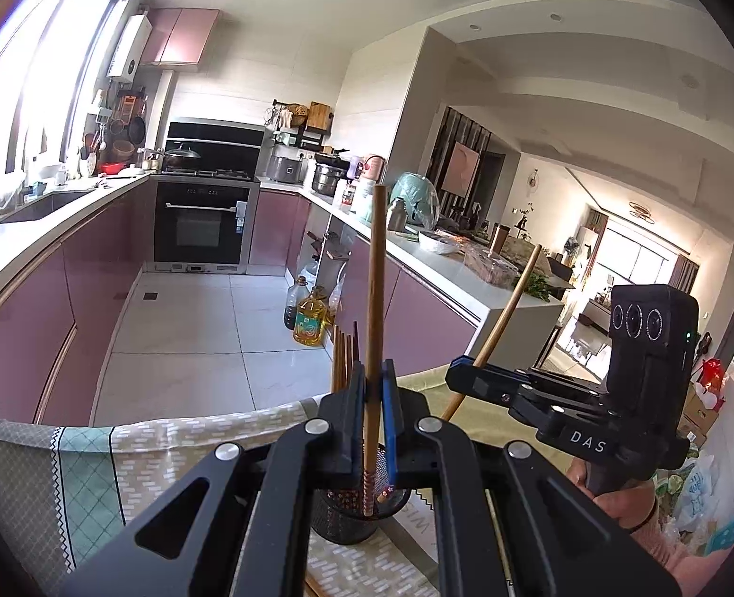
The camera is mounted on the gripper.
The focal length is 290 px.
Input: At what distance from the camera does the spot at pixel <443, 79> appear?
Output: 156.0 centimeters
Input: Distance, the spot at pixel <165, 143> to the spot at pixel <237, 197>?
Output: 94.4 centimeters
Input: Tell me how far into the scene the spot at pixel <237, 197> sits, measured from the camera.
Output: 199.8 centimeters
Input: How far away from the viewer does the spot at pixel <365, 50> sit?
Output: 197.3 centimeters
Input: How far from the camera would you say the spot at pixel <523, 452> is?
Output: 6.3 centimeters
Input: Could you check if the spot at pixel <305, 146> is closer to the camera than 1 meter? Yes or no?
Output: no
